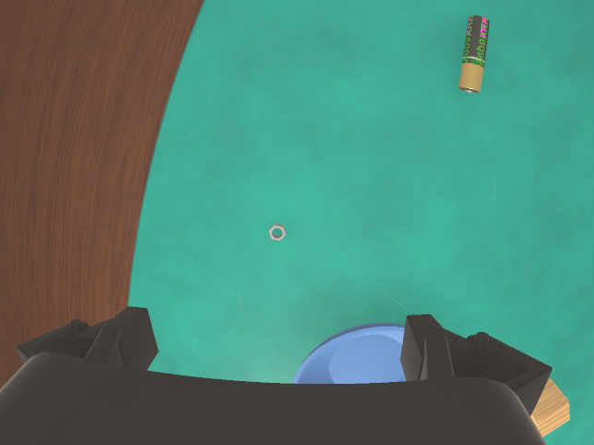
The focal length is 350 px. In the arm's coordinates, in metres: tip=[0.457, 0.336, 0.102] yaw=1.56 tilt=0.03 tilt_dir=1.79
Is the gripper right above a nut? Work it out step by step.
Nut: at (277, 236)
Where the gripper would land: (290, 235)
Error right in the picture ≈ -0.008 m
Error up in the picture ≈ 0.000 m
Picture right, in the arm's axes = (cos(yaw), sin(yaw)) = (cos(1.56), sin(1.56)) = (0.011, 1.000)
Picture up, in the arm's axes = (-sin(yaw), cos(yaw)) = (-1.000, 0.011)
Move = error right * picture right + error up * picture up = -0.008 * (0.011, 1.000) + 0.000 * (-1.000, 0.011) = (0.000, -0.008) m
Goal = tip + move = (0.457, 0.336) + (0.000, -0.008) = (0.457, 0.328) m
Distance to move = sqrt(0.000^2 + (-0.008)^2) = 0.008 m
Lined up (within 0.02 m)? 0.008 < 0.02, so yes
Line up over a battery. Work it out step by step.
Battery: at (474, 54)
Where the gripper would land: (290, 235)
Error right in the picture ≈ 0.114 m
Error up in the picture ≈ 0.121 m
Picture right, in the arm's axes = (cos(yaw), sin(yaw)) = (cos(1.56), sin(1.56)) = (0.011, 1.000)
Picture up, in the arm's axes = (-sin(yaw), cos(yaw)) = (-1.000, 0.011)
Move = error right * picture right + error up * picture up = 0.114 * (0.011, 1.000) + 0.121 * (-1.000, 0.011) = (-0.120, 0.115) m
Goal = tip + move = (0.457, 0.336) + (-0.120, 0.115) = (0.337, 0.451) m
Distance to move = sqrt((-0.120)^2 + 0.115^2) = 0.166 m
Lined up to begin with (within 0.02 m)? 0.166 >= 0.02, so no
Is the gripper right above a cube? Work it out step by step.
Cube: at (550, 409)
Where the gripper would land: (290, 235)
Error right in the picture ≈ 0.241 m
Error up in the picture ≈ -0.170 m
Picture right, in the arm's axes = (cos(yaw), sin(yaw)) = (cos(1.56), sin(1.56)) = (0.011, 1.000)
Picture up, in the arm's axes = (-sin(yaw), cos(yaw)) = (-1.000, 0.011)
Move = error right * picture right + error up * picture up = 0.241 * (0.011, 1.000) + (-0.170) * (-1.000, 0.011) = (0.173, 0.239) m
Goal = tip + move = (0.457, 0.336) + (0.173, 0.239) = (0.630, 0.575) m
Distance to move = sqrt(0.173^2 + 0.239^2) = 0.295 m
Lined up (within 0.02 m)? 0.295 >= 0.02, so no
